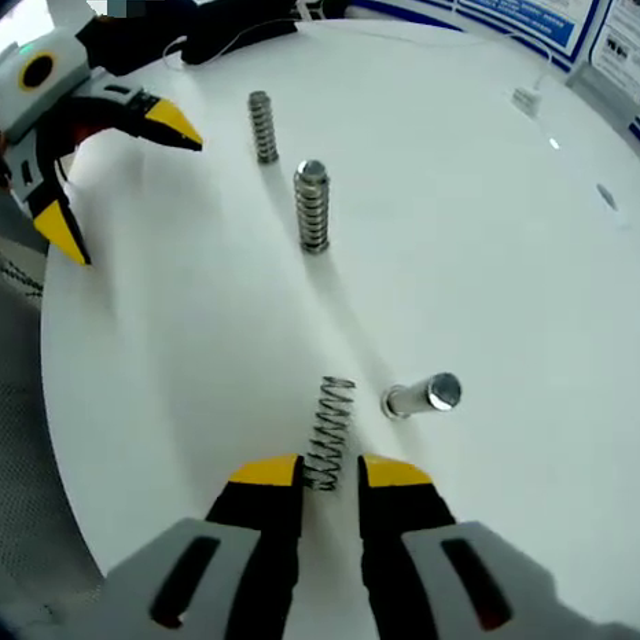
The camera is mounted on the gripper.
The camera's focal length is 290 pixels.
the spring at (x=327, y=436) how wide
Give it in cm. Close to 1.7 cm.
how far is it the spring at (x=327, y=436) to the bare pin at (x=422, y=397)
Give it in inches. roughly 2.3 in
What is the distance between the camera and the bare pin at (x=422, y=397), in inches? That's 3.2 in.
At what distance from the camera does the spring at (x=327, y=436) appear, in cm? I'd say 12.5 cm.
